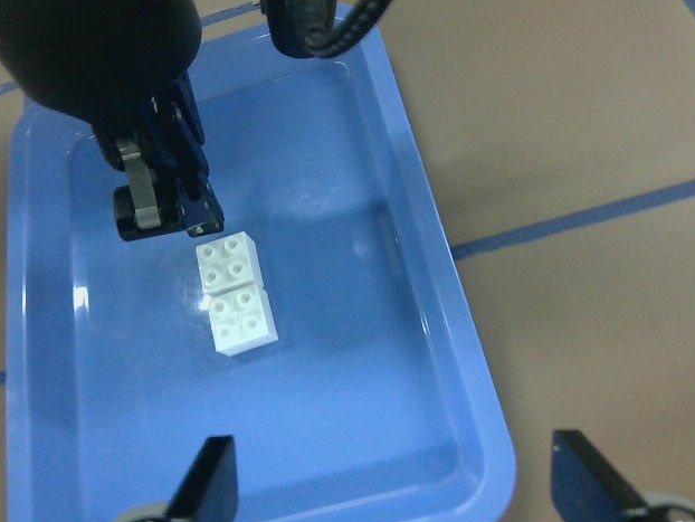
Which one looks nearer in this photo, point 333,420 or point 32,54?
point 32,54

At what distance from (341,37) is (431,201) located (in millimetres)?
164

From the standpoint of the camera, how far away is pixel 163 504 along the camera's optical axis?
294mm

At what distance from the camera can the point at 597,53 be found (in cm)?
33.4

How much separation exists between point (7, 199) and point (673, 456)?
0.455 meters

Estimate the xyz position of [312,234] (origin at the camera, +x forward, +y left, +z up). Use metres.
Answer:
(0.328, 0.022, 0.017)

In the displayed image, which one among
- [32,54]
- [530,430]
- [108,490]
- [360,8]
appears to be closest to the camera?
[360,8]

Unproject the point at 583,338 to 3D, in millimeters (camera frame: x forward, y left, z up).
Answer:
(282, -129, -42)

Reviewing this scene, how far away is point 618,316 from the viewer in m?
0.282

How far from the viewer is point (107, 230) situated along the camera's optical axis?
1.168 ft

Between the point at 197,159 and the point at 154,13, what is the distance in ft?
0.295

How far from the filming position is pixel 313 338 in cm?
30.7

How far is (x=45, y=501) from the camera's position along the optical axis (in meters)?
0.284

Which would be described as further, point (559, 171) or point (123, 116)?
point (559, 171)

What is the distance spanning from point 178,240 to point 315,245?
9.4 centimetres

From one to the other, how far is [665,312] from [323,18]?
0.240 m

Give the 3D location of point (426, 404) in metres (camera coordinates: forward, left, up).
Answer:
(0.284, -0.043, -0.078)

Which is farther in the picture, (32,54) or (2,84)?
(2,84)

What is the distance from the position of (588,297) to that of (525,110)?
12.6 centimetres

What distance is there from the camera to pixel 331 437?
0.945 feet

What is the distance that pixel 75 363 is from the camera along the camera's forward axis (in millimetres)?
329

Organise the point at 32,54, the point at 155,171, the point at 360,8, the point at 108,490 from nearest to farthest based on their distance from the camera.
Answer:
1. the point at 360,8
2. the point at 32,54
3. the point at 155,171
4. the point at 108,490

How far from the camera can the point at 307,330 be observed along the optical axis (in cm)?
30.9
